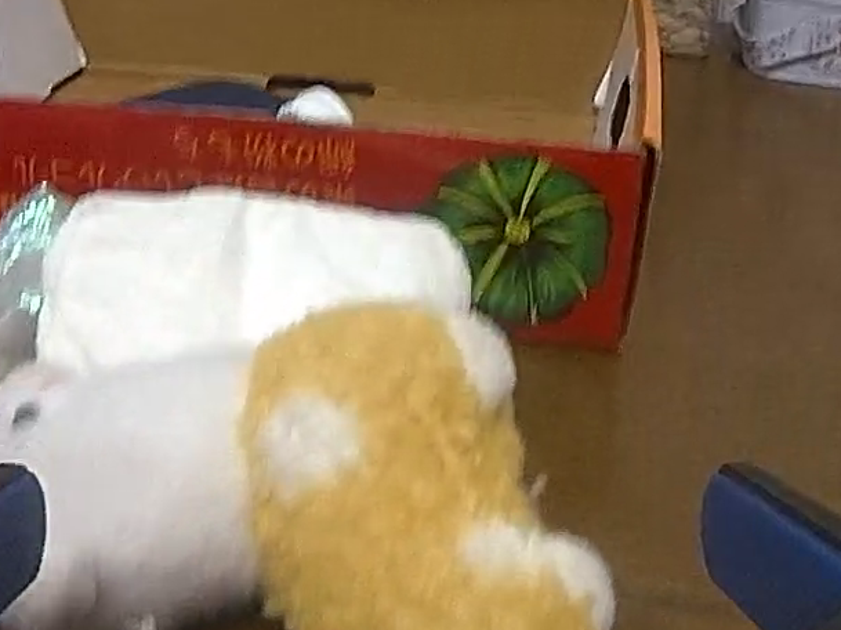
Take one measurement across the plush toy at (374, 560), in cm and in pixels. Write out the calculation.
Real span ≈ 5.2 cm
Endpoints: (268, 607), (527, 494)
Span in the image = √((527 - 268)² + (607 - 494)²) = 283 px
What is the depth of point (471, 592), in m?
0.16
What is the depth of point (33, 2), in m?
0.53
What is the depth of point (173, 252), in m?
0.27
